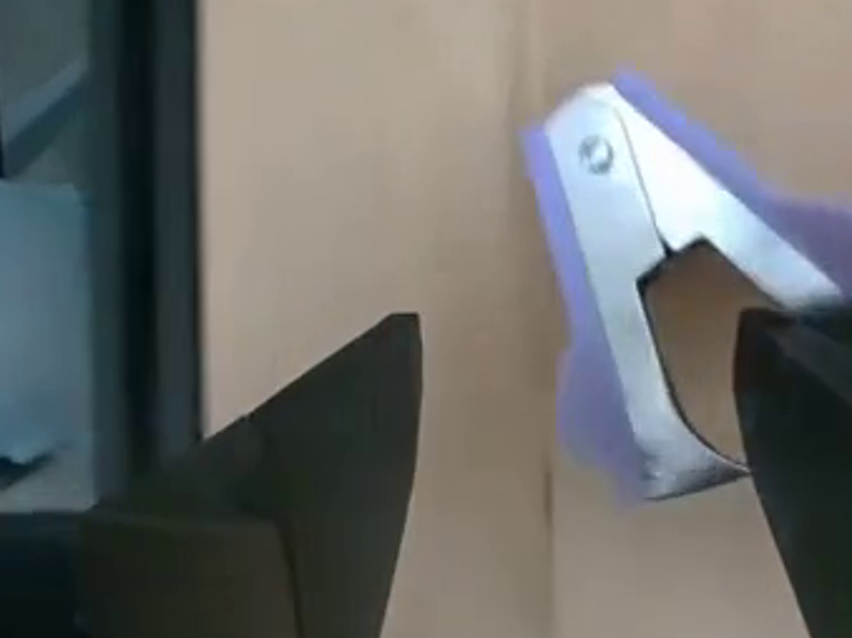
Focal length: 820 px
**Question:** How far does the arm still need to advance before the fingertips are even with the silver-jawed stapler remover near (647, 187)? Measure in centimetres.
**Answer:** 1.1

**Question:** how far left or right do the fingers have to go to be in line with the silver-jawed stapler remover near (647, 187)
Measure in centimetres. Count left as positive.
**Answer:** -0.8

